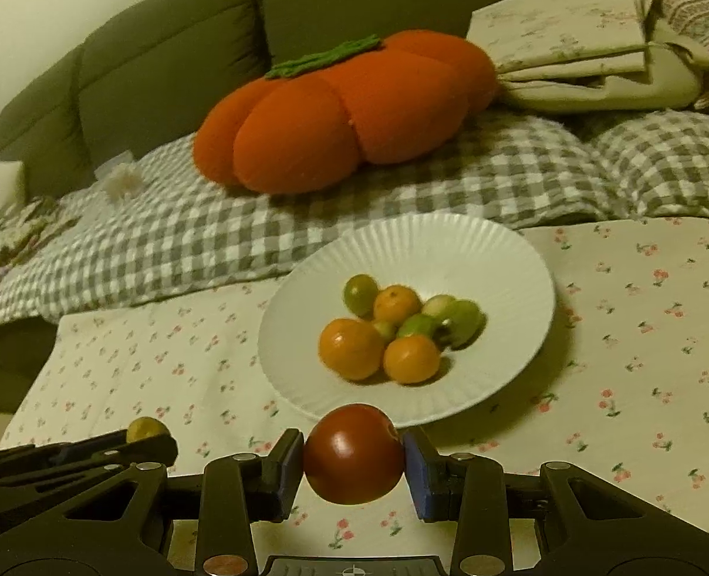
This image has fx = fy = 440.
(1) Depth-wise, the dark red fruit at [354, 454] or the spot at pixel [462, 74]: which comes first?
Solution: The dark red fruit at [354, 454] is nearer the lens.
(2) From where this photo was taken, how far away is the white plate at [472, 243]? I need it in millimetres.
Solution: It's roughly 342 mm from the lens.
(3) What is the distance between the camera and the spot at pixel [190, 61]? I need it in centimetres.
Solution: It's roughly 85.4 cm from the lens.
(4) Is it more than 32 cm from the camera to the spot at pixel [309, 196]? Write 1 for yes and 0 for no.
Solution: 1
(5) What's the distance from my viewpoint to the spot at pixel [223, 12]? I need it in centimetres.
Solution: It's roughly 81.0 cm from the lens.
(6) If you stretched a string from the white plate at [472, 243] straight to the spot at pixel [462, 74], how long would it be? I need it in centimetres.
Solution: Best guess: 18.8 cm.
